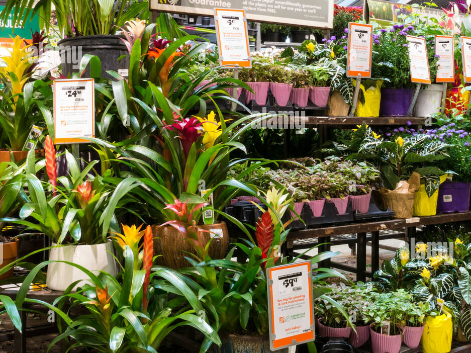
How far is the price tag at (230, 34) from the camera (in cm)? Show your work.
Endpoints: (229, 9), (235, 67)
Physical size ≈ 25.5 cm
Size in pixels = √((235 − 229)² + (67 − 9)²) = 58 px
Focal length ≈ 550 px
Depth = focal length × physical size / size in pixels = 550 × 25.5 / 58 = 241.8 cm
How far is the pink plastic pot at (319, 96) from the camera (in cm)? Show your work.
Endpoints: (308, 96), (329, 96)
Physical size ≈ 9.8 cm
Size in pixels = 329 − 308 = 21 px
Depth = focal length × physical size / size in pixels = 550 × 9.8 / 21 = 256.7 cm
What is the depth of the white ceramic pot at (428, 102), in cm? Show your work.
Endpoints: (425, 84), (425, 117)
Physical size ≈ 18.0 cm
Size in pixels = 117 − 84 = 33 px
Depth = focal length × physical size / size in pixels = 550 × 18.0 / 33 = 300.0 cm
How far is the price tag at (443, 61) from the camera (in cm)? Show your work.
Endpoints: (444, 35), (445, 82)
Physical size ≈ 25.9 cm
Size in pixels = √((445 − 444)² + (82 − 35)²) = 47 px
Depth = focal length × physical size / size in pixels = 550 × 25.9 / 47 = 303.1 cm
